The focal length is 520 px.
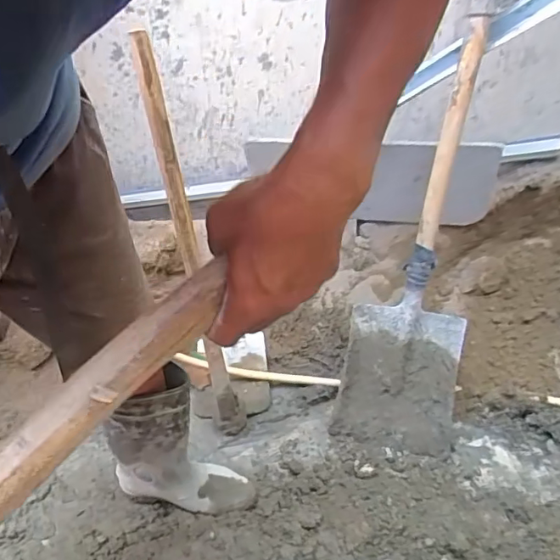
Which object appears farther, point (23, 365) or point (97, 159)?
point (23, 365)

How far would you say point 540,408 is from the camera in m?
1.145

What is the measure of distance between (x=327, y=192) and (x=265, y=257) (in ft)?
0.172

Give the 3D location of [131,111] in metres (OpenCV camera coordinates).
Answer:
(-0.382, -0.425, 1.340)

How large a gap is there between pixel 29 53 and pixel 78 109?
26.8cm

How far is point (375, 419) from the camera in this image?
112.6 cm

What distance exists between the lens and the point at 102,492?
3.260 feet

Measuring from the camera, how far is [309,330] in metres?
1.312

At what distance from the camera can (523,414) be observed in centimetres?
116.1

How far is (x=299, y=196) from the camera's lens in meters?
0.309

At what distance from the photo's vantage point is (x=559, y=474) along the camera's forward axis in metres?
1.080

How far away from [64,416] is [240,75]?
1094 mm

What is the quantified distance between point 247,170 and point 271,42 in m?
0.302

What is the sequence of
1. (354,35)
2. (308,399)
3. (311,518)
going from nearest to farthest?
(354,35), (311,518), (308,399)

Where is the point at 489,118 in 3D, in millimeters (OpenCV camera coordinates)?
(454, -351, 1229)

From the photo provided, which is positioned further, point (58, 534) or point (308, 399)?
point (308, 399)

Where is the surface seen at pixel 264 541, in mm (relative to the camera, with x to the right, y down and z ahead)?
(-26, 408, 782)

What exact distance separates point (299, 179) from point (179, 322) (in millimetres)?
117

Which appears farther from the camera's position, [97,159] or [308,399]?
[308,399]

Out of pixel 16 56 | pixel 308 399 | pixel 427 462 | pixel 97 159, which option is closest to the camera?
pixel 16 56

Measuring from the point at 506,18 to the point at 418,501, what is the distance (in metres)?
0.841

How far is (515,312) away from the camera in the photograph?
126.3 centimetres

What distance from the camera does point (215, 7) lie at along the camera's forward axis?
115.9 centimetres
